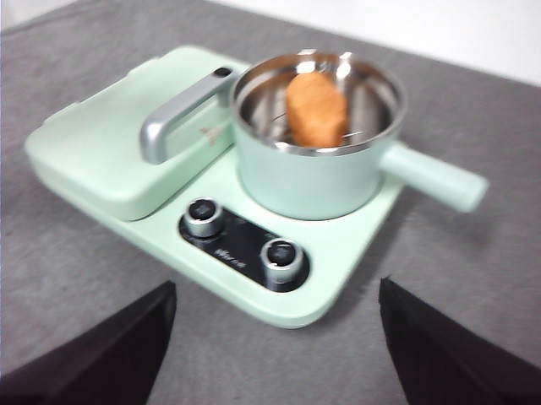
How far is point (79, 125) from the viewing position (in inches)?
15.83

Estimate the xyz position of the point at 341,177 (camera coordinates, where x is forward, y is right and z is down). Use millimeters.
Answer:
(320, 54, -20)

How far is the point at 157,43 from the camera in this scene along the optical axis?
72.3 cm

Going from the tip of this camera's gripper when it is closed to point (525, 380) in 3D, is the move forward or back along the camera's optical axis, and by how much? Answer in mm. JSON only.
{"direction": "back", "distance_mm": 54}

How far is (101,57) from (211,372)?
1.979ft

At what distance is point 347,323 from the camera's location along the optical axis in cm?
34.8

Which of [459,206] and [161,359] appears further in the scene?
[459,206]

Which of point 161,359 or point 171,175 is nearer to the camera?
point 161,359

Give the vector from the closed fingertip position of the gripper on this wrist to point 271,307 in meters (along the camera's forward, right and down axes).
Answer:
(0.177, -0.005, 0.054)

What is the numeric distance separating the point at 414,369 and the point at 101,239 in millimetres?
390

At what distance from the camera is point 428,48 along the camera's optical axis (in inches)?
26.70

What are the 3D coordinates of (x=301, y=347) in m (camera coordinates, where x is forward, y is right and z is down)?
(0.334, 0.021, 0.128)

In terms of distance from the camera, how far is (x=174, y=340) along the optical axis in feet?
1.11

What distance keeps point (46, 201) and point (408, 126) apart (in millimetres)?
483

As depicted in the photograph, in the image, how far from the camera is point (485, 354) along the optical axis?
0.256 feet

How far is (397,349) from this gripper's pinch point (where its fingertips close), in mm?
38

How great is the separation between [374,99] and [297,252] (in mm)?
169

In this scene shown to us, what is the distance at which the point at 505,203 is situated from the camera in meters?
0.45

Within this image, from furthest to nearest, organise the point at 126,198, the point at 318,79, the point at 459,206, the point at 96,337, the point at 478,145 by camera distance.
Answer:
the point at 478,145, the point at 318,79, the point at 126,198, the point at 459,206, the point at 96,337

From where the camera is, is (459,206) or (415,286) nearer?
(459,206)

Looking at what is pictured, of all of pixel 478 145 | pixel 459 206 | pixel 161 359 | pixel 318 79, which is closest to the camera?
pixel 161 359

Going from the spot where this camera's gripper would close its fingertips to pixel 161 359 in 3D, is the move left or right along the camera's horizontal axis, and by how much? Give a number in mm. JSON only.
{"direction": "left", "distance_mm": 35}

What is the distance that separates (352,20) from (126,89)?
46.9 centimetres

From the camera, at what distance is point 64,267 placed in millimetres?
391

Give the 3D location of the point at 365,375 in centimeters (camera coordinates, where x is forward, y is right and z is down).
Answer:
(31.8, 7.3, 14.6)

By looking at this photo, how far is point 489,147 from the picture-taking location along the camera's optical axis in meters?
0.52

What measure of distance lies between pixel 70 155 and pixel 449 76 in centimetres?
57.7
